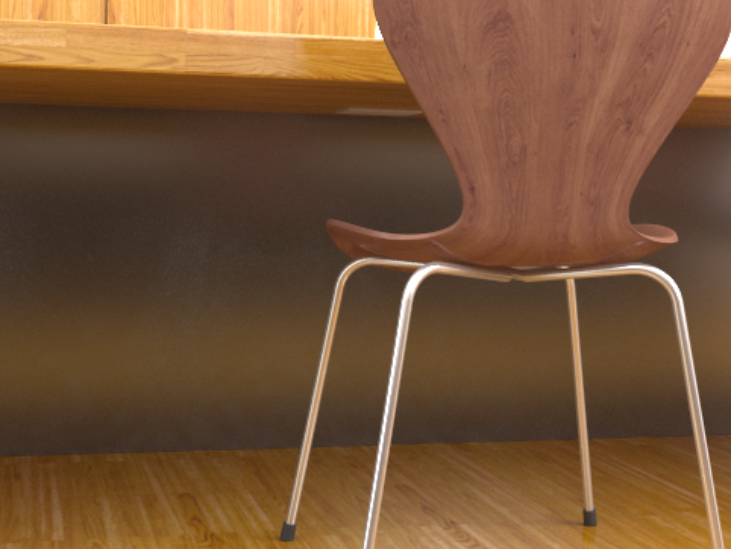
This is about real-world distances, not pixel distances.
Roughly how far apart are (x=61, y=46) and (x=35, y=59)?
0.10 ft

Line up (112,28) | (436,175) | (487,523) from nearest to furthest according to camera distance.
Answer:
(112,28), (487,523), (436,175)

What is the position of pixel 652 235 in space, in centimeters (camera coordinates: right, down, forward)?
(33, -4, 153)

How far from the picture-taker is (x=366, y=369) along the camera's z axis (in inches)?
89.6

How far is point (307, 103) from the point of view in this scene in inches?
76.2

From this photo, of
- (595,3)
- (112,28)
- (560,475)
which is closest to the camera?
(595,3)

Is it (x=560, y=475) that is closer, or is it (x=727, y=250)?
(x=560, y=475)

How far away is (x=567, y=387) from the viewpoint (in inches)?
93.3

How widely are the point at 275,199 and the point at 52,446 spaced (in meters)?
0.53

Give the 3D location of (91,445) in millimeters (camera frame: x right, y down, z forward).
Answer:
(-440, 274, 2173)

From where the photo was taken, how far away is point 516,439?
2.35 metres

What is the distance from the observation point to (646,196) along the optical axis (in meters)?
2.38

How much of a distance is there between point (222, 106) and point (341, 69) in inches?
24.1

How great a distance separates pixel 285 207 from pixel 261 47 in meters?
0.77

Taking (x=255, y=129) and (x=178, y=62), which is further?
(x=255, y=129)

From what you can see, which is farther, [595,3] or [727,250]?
[727,250]

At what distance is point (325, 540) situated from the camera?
168cm

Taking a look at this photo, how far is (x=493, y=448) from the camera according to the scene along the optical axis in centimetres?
229

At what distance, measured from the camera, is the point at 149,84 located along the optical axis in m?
1.61

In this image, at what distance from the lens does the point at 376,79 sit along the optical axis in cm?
150

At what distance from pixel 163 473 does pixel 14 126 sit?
0.59 meters

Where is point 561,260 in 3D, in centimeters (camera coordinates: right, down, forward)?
(21, -2, 142)

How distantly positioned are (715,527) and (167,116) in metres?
1.14
